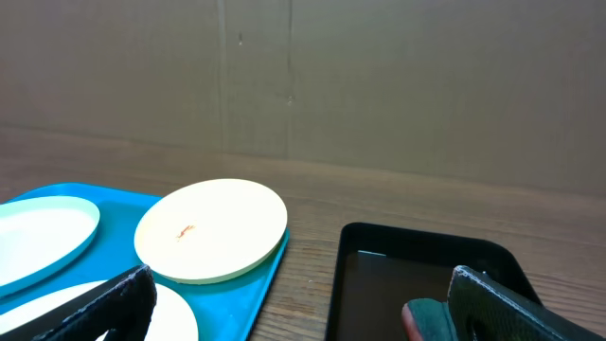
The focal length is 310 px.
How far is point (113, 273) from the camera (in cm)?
34.4
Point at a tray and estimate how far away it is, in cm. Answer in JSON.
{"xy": [225, 302], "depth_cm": 31.2}
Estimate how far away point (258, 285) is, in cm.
33.2
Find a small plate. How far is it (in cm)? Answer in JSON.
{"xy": [49, 223], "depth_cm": 41.7}
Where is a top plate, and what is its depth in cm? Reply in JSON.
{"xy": [209, 232], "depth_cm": 40.2}
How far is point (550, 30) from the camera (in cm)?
47.9
